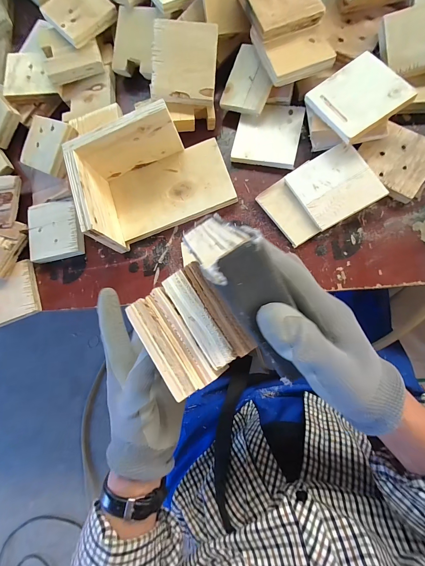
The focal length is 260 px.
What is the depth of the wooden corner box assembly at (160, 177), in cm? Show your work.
Opposite edges: (74, 207), (217, 142)
Actual span ≈ 20.9 cm
Apparent span = √((217 - 74)² + (207 - 142)²) = 157 px
Depth = focal length × actual span / apparent span = 260 × 20.9 / 157 = 34.6 cm
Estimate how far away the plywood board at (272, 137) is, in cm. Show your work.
Opposite edges: (236, 131), (299, 140)
Actual span ≈ 9.3 cm
Apparent span = √((299 - 236)² + (140 - 131)²) = 64 px
Depth = focal length × actual span / apparent span = 260 × 9.3 / 64 = 37.8 cm
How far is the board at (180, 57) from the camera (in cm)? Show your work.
Opposite edges: (185, 21), (185, 104)
Actual span ≈ 11.5 cm
Apparent span = 104 - 21 = 83 px
Depth = focal length × actual span / apparent span = 260 × 11.5 / 83 = 36.0 cm
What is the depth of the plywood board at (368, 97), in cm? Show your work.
Opposite edges: (324, 123), (393, 70)
Actual span ≈ 10.9 cm
Apparent span = √((393 - 324)² + (123 - 70)²) = 87 px
Depth = focal length × actual span / apparent span = 260 × 10.9 / 87 = 32.6 cm
